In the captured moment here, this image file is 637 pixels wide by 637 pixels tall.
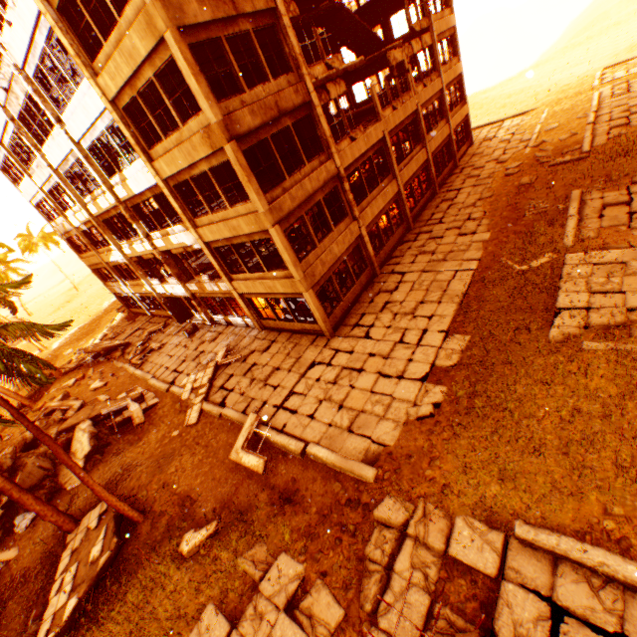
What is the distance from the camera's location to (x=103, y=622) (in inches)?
328

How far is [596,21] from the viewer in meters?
69.0

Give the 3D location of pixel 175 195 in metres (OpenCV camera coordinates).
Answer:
(-6.24, -5.37, 13.92)

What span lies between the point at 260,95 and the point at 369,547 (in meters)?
14.1

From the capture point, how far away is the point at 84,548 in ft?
34.5

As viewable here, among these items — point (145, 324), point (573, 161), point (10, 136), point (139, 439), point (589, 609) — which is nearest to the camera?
point (589, 609)

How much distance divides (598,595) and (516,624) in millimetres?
1365

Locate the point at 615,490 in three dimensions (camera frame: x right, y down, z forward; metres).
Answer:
(5.40, 3.12, 5.79)

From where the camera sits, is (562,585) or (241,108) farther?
(241,108)

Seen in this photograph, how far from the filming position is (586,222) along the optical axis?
43.5ft

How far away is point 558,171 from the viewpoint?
57.2ft

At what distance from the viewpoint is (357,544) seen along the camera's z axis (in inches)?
297

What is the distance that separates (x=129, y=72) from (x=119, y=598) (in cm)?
1585

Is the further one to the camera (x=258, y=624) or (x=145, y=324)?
(x=145, y=324)

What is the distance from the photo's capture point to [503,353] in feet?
33.6

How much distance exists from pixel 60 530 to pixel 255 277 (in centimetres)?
1241

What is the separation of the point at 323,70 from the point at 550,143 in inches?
686

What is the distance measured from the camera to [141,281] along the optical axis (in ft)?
77.8

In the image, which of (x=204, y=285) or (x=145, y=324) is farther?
(x=145, y=324)

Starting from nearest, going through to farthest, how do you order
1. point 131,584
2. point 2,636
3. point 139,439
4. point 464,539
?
1. point 464,539
2. point 131,584
3. point 2,636
4. point 139,439

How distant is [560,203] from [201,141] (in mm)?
16217

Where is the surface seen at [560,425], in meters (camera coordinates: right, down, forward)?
(5.43, 2.40, 7.14)

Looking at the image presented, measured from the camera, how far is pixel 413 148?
2028cm
